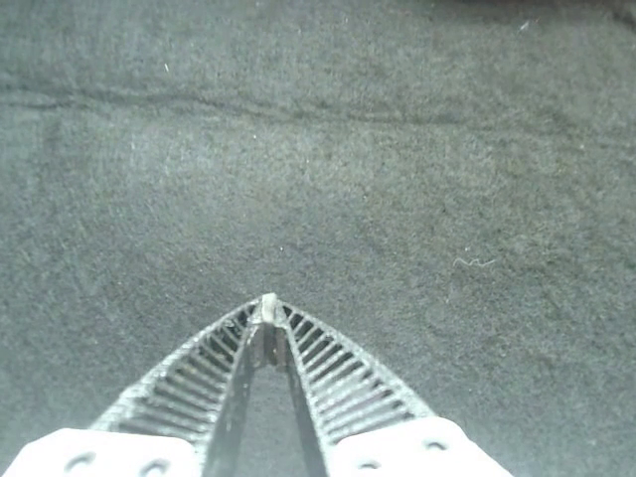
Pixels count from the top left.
(1) What distance is the surface at [265, 460] from the camera at?
Solution: about 0.143m
(2) How far would I have to move to get from the surface at [549, 228] to the surface at [265, 460] in a straight line?
Solution: about 0.132m
(3) Quick one: depth of the surface at [549, 228]?
Solution: about 0.173m
(4) So how far away from us is the surface at [537, 390] in this picture?
Solution: about 0.154m
(5) What distance is the surface at [210, 260] from the camera at?
Solution: about 0.161m
